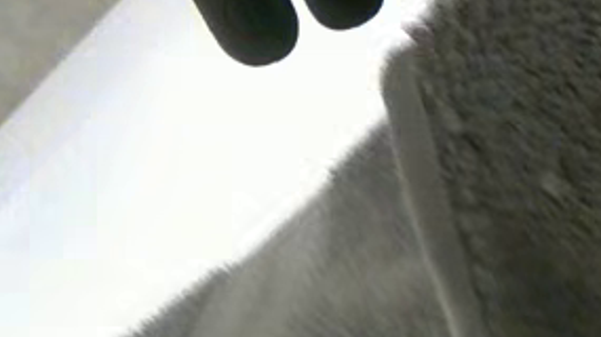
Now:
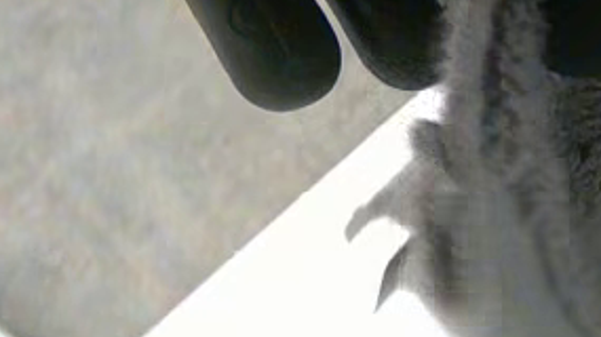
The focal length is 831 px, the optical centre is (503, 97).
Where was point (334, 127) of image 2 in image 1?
out of view
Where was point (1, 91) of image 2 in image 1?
out of view
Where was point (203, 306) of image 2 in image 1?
[31, 119]
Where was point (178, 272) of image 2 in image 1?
out of view
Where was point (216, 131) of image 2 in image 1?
out of view
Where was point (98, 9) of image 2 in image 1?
out of view
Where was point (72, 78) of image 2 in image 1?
out of view
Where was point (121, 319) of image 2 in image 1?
out of view
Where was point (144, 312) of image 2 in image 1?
out of view
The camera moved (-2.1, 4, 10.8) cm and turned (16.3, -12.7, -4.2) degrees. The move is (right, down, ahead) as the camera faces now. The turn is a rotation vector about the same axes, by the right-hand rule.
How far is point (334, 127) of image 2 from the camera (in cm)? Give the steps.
Same point in image 1: out of view, so can't triangulate
Depth ≈ 61.9 cm
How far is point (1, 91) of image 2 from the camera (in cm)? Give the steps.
Same point in image 1: out of view, so can't triangulate
Depth ≈ 56.2 cm
